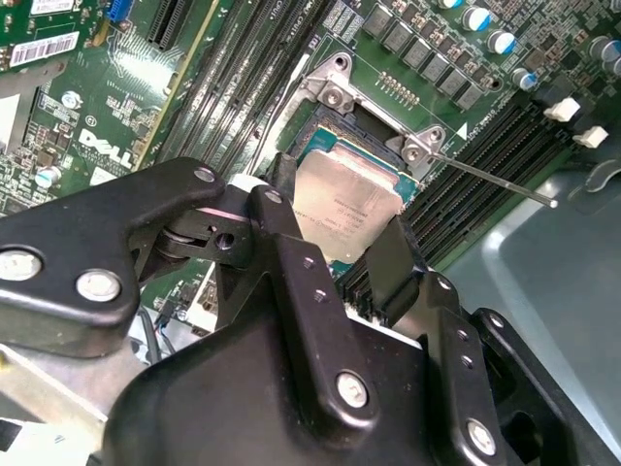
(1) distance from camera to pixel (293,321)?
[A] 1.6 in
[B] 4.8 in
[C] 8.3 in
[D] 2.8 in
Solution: [D] 2.8 in
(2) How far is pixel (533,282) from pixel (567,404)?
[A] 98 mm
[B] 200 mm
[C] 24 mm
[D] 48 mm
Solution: [A] 98 mm
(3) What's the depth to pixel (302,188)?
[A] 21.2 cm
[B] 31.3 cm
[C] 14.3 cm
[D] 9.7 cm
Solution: [C] 14.3 cm
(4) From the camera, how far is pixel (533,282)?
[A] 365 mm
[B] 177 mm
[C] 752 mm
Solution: [B] 177 mm
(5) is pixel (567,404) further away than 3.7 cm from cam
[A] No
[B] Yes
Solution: [B] Yes
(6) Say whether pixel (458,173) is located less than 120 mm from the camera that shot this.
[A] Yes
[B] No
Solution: [B] No
